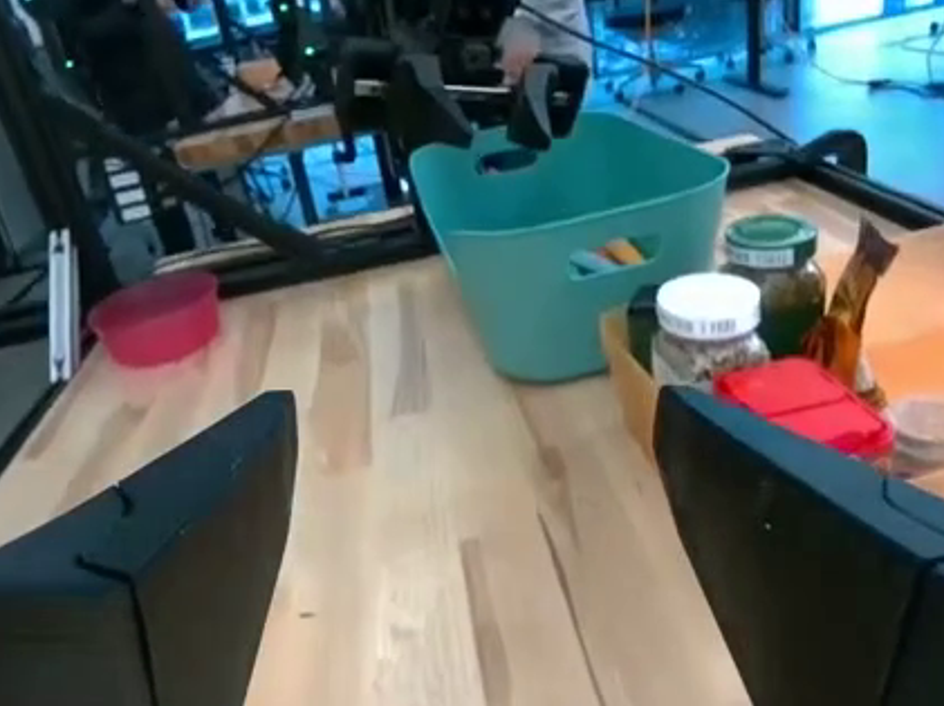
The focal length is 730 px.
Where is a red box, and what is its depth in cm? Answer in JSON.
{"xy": [788, 391], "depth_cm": 30.0}
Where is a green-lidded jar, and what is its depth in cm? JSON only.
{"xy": [772, 240], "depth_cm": 37.3}
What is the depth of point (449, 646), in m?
0.320
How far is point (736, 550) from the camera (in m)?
0.085
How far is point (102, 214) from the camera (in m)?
0.737
